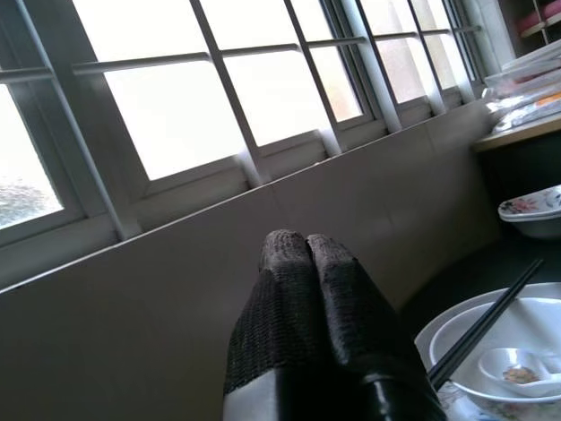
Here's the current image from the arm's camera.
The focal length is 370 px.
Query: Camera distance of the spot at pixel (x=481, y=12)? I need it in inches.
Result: Approximately 39.8 inches.
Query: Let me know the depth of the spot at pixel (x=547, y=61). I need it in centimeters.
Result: Approximately 74.2 centimeters.
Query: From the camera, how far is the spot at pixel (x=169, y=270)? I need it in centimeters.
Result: Approximately 36.4 centimeters.
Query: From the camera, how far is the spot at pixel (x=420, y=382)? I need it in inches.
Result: Approximately 2.4 inches.
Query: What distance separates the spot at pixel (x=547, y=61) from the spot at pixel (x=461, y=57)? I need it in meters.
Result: Approximately 0.225 meters.
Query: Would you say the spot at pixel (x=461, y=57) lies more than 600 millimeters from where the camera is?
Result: Yes.
